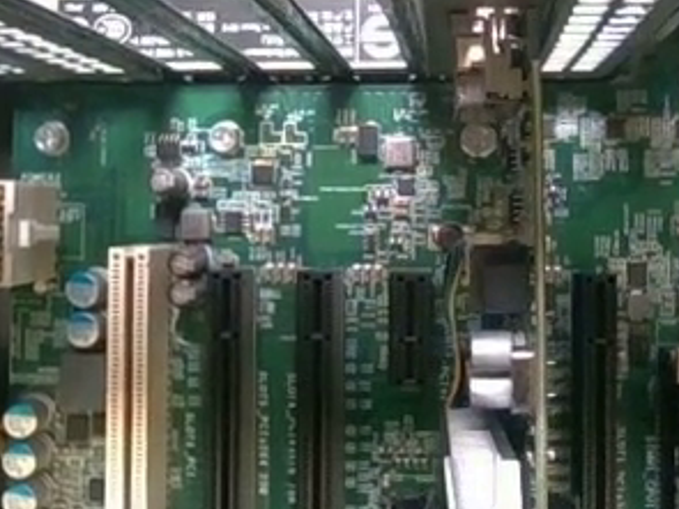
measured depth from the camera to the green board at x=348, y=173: 210 millimetres
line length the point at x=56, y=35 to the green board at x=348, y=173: 73 millimetres
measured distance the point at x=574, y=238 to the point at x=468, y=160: 30 millimetres
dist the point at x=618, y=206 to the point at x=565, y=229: 13 millimetres
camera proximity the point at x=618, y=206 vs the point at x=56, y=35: the point at x=56, y=35
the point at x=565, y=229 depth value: 203 millimetres
